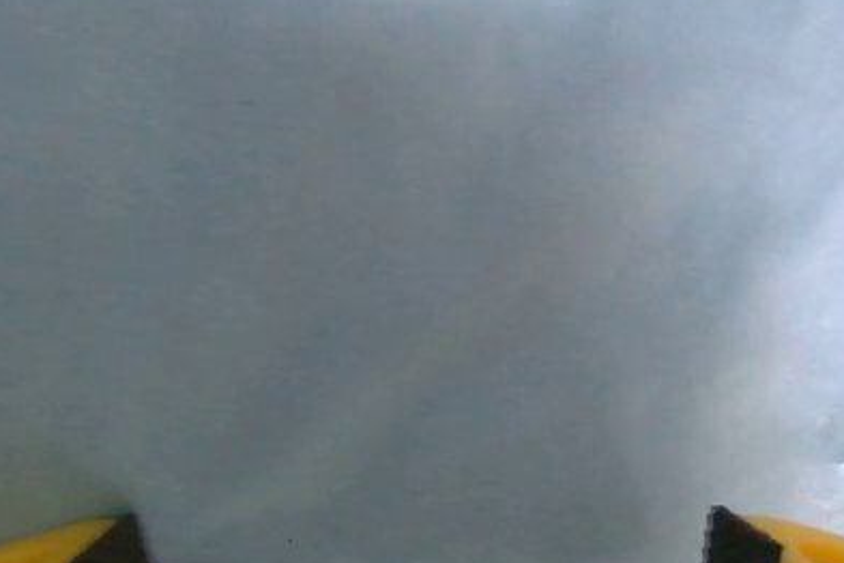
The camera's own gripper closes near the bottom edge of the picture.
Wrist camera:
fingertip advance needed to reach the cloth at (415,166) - 3.0 cm.
